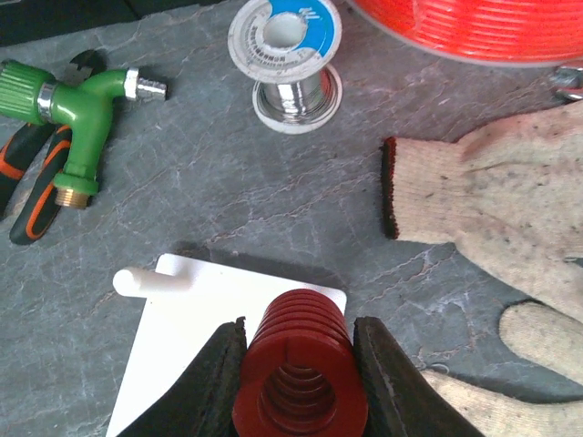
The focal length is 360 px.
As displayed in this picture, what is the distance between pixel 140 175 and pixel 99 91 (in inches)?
2.51

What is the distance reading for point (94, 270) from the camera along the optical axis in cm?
24.4

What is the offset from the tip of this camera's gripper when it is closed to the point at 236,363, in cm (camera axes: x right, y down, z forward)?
(-1.3, 0.0, -1.7)

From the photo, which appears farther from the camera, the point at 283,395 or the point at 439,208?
the point at 439,208

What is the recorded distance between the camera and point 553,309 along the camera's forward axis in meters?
0.20

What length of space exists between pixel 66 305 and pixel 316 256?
17.5 centimetres

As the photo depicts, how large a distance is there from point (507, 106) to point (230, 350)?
0.24 m

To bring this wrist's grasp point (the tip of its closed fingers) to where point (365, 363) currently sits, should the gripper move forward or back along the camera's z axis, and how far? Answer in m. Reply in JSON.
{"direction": "back", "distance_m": 0.022}

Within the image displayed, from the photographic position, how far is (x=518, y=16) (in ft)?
0.66

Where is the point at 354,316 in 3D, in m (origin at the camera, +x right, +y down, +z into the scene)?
(0.040, 0.060, 0.214)

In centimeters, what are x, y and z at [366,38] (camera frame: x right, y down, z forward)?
(5.7, -13.2, 26.0)

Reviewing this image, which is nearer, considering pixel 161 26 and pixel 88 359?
pixel 88 359

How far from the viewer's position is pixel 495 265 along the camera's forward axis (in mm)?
200

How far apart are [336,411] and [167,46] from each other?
0.959ft

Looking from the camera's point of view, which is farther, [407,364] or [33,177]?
[33,177]

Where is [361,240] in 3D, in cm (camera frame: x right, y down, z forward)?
(4.6, 1.5, 22.4)

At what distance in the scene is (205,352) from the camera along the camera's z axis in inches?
2.90

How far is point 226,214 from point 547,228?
0.20 metres

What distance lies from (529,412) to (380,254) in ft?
0.36

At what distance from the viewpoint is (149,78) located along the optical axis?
0.911 ft

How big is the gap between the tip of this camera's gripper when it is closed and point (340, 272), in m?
0.13

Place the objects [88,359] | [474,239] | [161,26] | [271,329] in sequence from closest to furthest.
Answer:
[271,329]
[474,239]
[88,359]
[161,26]

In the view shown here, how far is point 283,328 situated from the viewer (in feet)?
0.29

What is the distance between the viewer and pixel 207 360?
7.0cm

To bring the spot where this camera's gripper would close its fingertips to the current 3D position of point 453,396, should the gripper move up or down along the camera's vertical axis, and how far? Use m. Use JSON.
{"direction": "down", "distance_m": 0.065}

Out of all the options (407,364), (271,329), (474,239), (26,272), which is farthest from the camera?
(26,272)

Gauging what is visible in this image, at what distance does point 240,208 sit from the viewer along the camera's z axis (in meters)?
0.24
